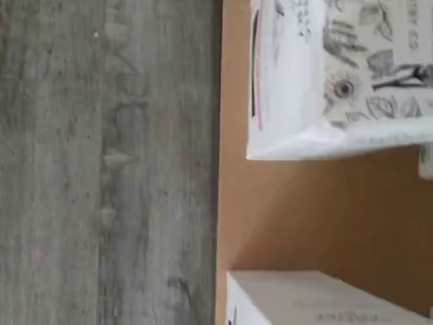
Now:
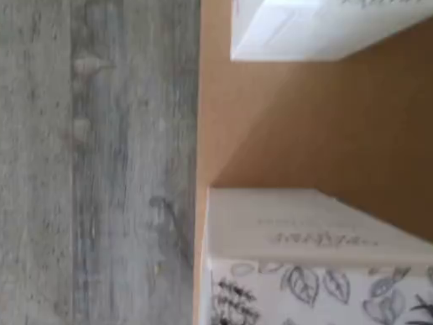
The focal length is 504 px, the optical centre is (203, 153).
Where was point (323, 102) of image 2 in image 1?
[324, 195]
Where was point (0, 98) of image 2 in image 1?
[37, 190]
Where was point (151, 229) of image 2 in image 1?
[168, 308]
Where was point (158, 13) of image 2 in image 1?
[177, 116]
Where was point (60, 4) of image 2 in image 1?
[93, 109]
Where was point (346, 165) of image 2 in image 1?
[345, 249]
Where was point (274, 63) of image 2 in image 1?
[282, 163]
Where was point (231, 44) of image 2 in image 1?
[247, 148]
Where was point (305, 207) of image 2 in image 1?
[324, 290]
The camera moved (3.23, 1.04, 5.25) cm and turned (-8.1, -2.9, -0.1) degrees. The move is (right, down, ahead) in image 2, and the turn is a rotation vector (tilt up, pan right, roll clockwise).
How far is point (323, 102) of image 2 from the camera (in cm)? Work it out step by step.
In image 1: (324, 195)
Lens distortion: small
With the camera's turn undone = (324, 195) rotated by (8.1, 2.9, 0.1) degrees = (351, 124)
Parallax in x = 351 - 323 = 28 px
Pixels from centre = 351 - 203 = 148 px
Depth = (focal length * move right - pixels from centre * move ahead) / parallax = (504 * 3.23 - 148 * 5.25) / 28 = (1627.92 - 777) / 28 = 850.92 / 28 = 30.4 cm
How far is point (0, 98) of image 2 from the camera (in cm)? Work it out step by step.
In image 1: (37, 190)
Lens distortion: small
With the camera's turn undone = (37, 190) rotated by (8.1, 2.9, 0.1) degrees = (65, 118)
Parallax in x = 65 - 0 = 65 px
Pixels from centre = 65 - 203 = -138 px
Depth = (focal length * move right - pixels from centre * move ahead) / parallax = (504 * 3.23 - (-138) * 5.25) / 65 = (1627.92 - (-724.5)) / 65 = 2352.42 / 65 = 36.2 cm
